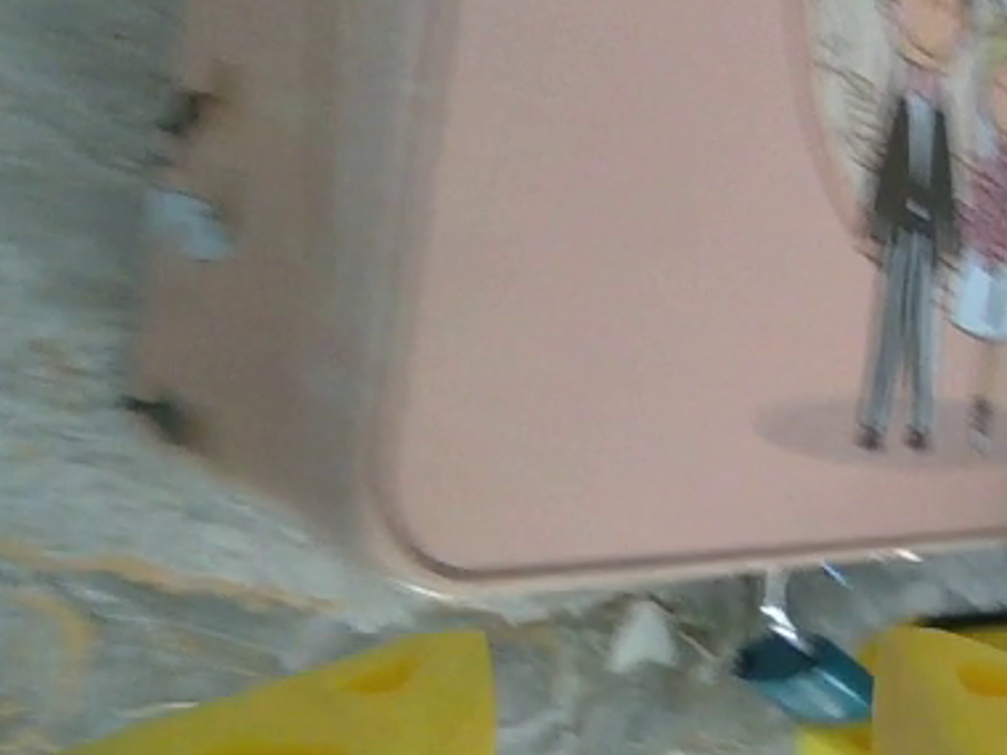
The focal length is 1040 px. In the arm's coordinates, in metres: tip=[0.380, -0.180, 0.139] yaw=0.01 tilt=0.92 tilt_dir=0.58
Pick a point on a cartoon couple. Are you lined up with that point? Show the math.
Cartoon couple: pixel (957, 242)
Going straight down, the gripper lands at: (437, 597)
Offset right in the picture ≈ 0.109 m
Offset up in the picture ≈ 0.043 m
Picture right, in the arm's axes = (cos(yaw), sin(yaw)) = (cos(0.01), sin(0.01)) = (1.000, 0.010)
Picture up, in the arm's axes = (-sin(yaw), cos(yaw)) = (-0.010, 1.000)
Move = offset right * picture right + offset up * picture up = 0.109 * (1.000, 0.010) + 0.043 * (-0.010, 1.000) = (0.109, 0.044) m
Goal = tip + move = (0.380, -0.180) + (0.109, 0.044) = (0.489, -0.136) m
Distance to move = sqrt(0.109^2 + 0.044^2) = 0.118 m
Lined up (within 0.02 m)? 0.118 >= 0.02, so no
